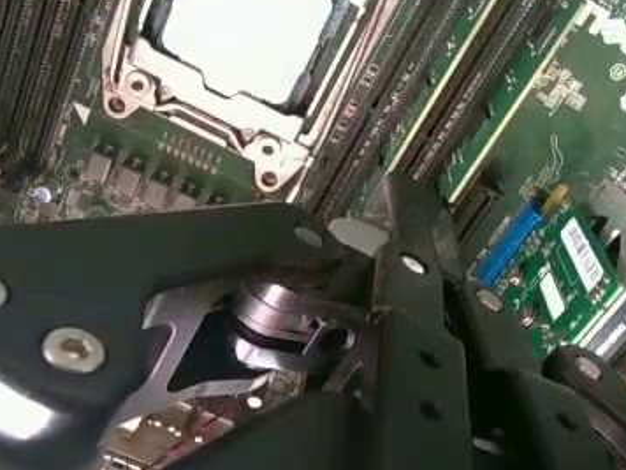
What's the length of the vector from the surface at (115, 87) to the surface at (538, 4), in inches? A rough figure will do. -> 5
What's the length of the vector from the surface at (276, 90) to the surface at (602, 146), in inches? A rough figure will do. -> 4
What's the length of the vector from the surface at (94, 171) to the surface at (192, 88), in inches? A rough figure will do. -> 2
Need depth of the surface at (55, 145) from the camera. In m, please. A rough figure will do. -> 0.25
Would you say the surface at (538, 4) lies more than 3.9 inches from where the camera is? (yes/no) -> yes
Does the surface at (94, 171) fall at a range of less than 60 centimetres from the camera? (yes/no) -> yes
